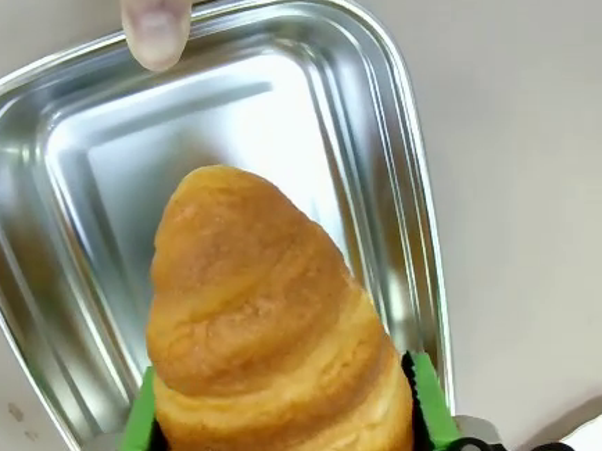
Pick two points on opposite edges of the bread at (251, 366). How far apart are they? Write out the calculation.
True size ≈ 5.3 cm
Edge pixels: (156, 379), (393, 348)
Apparent size = √((393 − 156)² + (379 − 348)²) = 239 px
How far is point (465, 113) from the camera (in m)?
0.182
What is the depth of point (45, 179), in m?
0.166
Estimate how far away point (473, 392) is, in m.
0.231
